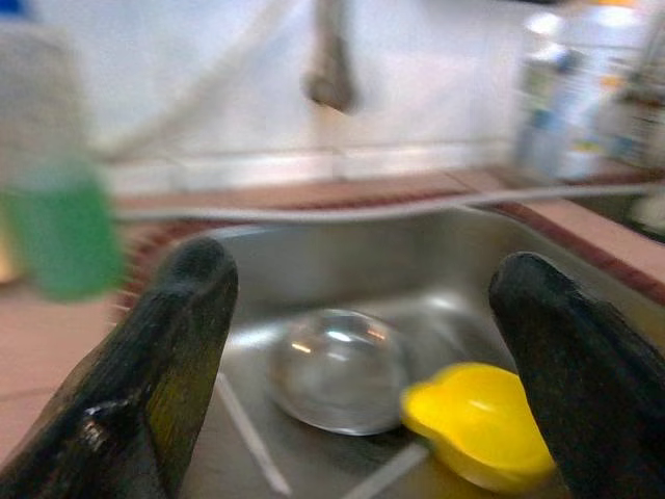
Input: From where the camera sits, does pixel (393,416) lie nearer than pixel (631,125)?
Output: yes
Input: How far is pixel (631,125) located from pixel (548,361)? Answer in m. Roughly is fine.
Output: 0.72 metres
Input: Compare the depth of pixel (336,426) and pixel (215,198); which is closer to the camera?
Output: pixel (336,426)
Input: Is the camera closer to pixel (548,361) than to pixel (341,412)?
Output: yes
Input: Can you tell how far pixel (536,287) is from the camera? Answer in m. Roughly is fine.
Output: 0.09 metres
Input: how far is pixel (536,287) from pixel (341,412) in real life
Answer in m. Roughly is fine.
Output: 0.35 metres
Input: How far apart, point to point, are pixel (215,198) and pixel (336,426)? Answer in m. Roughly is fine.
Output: 0.27 metres
